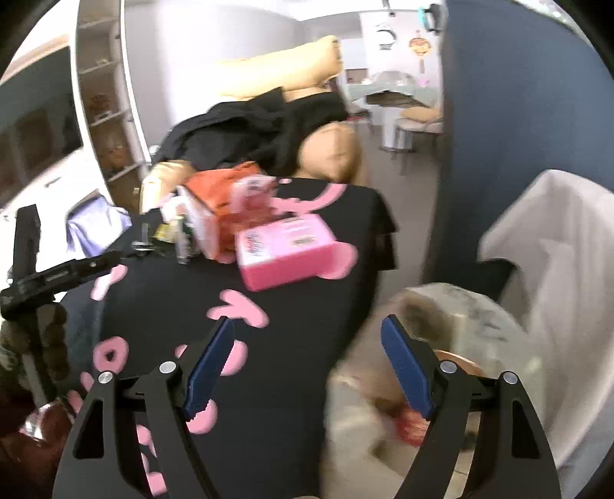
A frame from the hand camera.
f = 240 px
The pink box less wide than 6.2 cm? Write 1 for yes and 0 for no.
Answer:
0
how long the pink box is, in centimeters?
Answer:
11.3
